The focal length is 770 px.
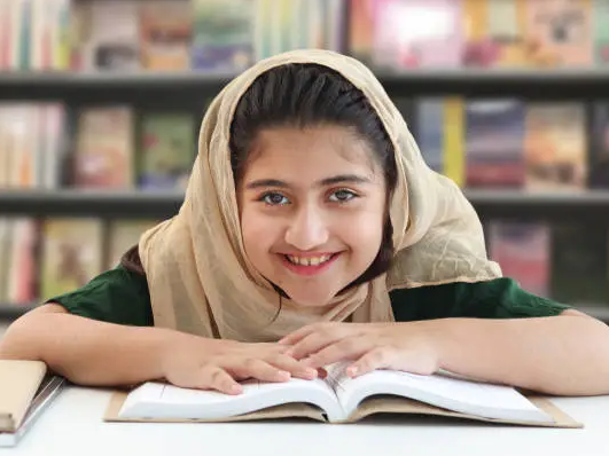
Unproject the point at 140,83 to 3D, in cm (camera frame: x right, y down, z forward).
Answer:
(-54, -48, 255)

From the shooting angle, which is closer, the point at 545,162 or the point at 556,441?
the point at 556,441

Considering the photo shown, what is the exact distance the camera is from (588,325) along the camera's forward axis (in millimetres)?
986

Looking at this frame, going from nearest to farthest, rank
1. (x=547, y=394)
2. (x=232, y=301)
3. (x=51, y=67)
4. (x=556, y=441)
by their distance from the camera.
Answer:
1. (x=556, y=441)
2. (x=547, y=394)
3. (x=232, y=301)
4. (x=51, y=67)

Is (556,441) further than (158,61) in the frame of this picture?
No

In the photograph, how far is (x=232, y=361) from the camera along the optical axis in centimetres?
87

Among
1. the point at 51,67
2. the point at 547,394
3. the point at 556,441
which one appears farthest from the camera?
the point at 51,67

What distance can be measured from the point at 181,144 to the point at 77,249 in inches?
19.2

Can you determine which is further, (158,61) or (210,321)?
(158,61)

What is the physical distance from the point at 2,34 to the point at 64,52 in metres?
0.21

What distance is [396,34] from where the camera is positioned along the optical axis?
242 centimetres

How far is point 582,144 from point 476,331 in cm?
169

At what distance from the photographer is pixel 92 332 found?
97 cm

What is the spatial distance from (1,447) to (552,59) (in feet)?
7.05

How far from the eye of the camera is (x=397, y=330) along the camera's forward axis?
93 cm

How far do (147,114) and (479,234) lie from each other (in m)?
1.62

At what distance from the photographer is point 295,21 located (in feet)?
7.93

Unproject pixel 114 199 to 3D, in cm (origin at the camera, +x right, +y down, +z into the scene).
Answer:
(-62, -9, 253)

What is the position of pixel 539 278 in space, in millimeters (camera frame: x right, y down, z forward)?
(756, 164, 2496)

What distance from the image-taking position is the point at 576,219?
2621 millimetres

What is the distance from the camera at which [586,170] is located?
2.46 metres

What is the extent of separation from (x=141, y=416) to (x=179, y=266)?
38 centimetres

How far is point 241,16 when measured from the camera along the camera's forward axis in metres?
2.46
